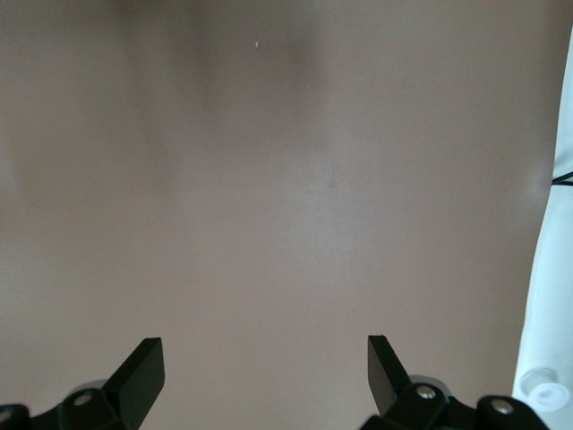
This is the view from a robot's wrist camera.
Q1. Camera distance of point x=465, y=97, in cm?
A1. Its depth is about 41.7 centimeters.

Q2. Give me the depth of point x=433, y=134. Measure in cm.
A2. Somewhere near 43.2 centimeters.

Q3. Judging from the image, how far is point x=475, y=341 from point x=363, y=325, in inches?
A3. They're about 6.8 inches apart.

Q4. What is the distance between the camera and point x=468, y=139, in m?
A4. Roughly 0.432 meters from the viewpoint.

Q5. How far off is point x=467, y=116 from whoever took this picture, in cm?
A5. About 42.4 centimeters.

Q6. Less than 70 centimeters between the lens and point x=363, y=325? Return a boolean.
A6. True

